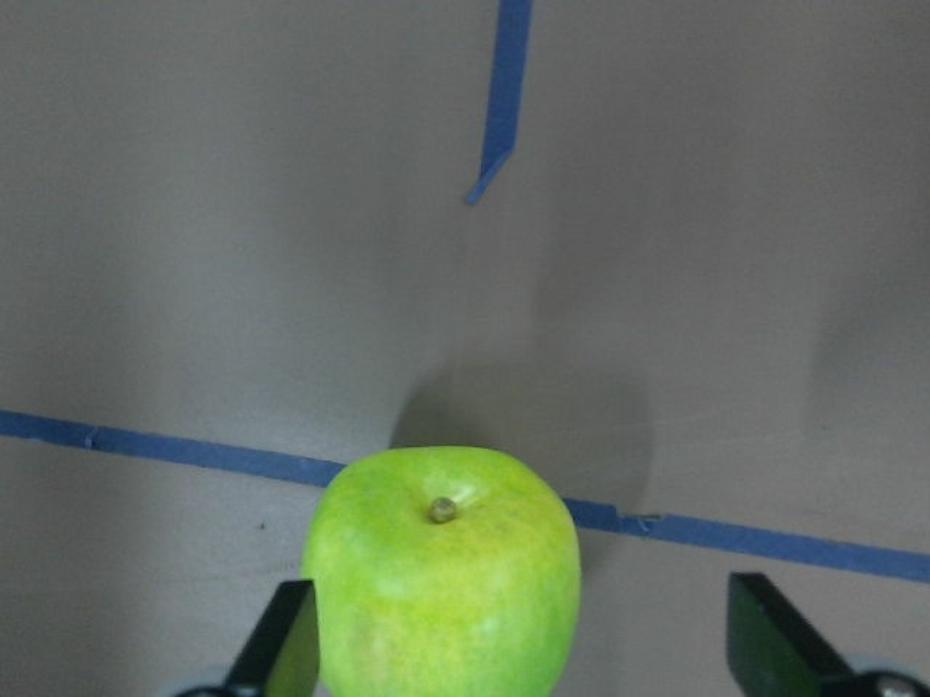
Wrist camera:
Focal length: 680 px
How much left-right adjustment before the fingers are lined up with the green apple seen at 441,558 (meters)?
0.019 m to the left

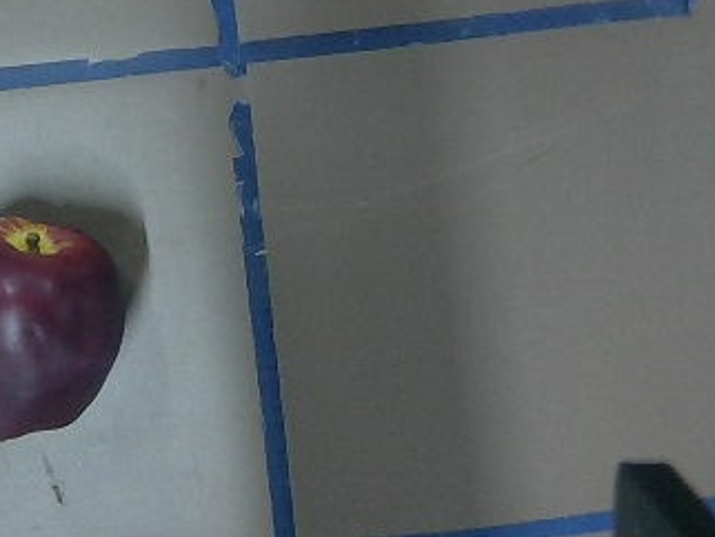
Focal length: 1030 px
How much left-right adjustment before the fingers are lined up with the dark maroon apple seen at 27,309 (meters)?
0.086 m to the left

